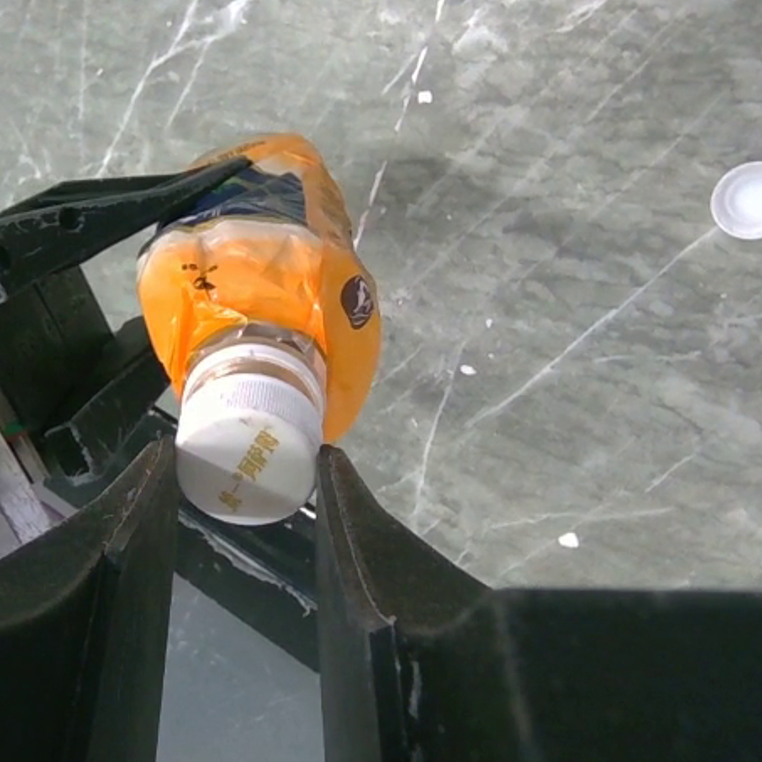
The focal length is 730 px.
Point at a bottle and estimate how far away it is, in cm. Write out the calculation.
Location: (256, 288)
Opposite edges: (157, 353), (375, 305)
Size in pixels = sqrt((375 - 157)**2 + (353 - 305)**2) = 223 px
True size ~ 5.6 cm
Distance = focal length * true size / size in pixels = 730 * 5.6 / 223 = 18.3 cm
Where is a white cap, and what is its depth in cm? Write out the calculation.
Location: (251, 419)
Opposite edges: (234, 522), (265, 346)
Size in pixels = sqrt((265 - 234)**2 + (522 - 346)**2) = 179 px
True size ~ 3.7 cm
Distance = focal length * true size / size in pixels = 730 * 3.7 / 179 = 15.1 cm
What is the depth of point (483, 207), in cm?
36.5
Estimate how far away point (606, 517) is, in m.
0.378
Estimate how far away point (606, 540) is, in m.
0.382
